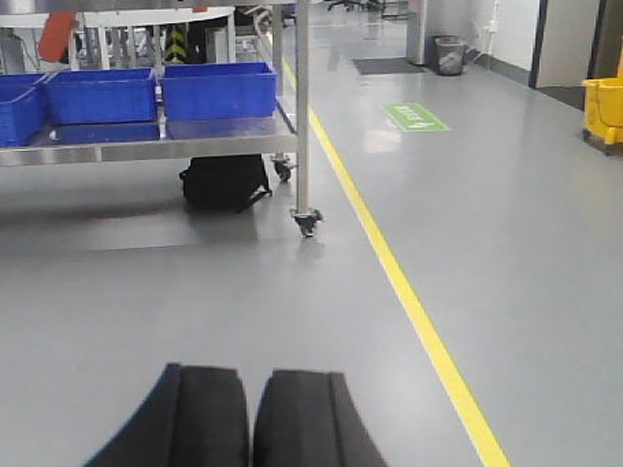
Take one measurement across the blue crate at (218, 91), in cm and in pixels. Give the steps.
Actual size ≈ 43.3 cm
Endpoints: (163, 93), (276, 89)
Size in the image = √((276 - 163)² + (93 - 89)²) = 113 px
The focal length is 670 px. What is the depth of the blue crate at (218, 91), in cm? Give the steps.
Distance = focal length · actual size / size in the image = 670 · 43.3 / 113 = 256.7 cm
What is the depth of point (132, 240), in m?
2.51
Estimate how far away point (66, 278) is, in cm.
223.9
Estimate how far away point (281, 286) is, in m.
2.13
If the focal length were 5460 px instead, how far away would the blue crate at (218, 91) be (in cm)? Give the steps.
Distance = focal length · actual size / size in the image = 5460 · 43.3 / 113 = 2092.2 cm
